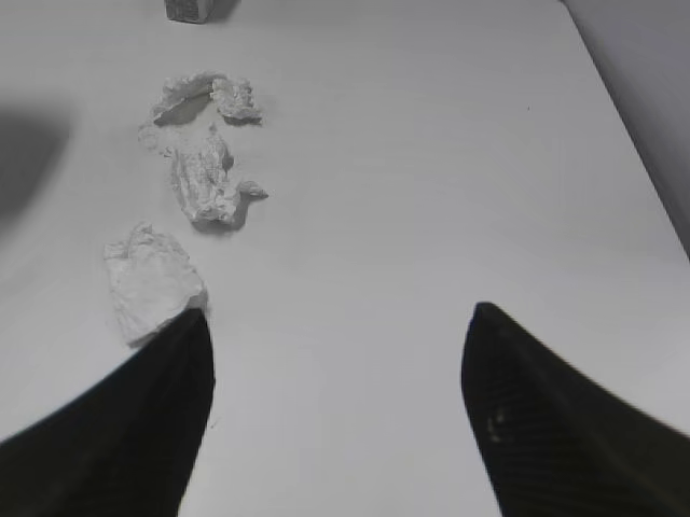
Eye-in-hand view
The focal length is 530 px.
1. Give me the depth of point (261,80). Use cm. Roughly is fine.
50
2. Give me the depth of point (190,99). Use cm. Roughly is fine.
48
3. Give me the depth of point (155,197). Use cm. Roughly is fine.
41
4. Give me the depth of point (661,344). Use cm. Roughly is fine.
34
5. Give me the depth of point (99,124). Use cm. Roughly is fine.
45
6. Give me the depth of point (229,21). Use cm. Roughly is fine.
56
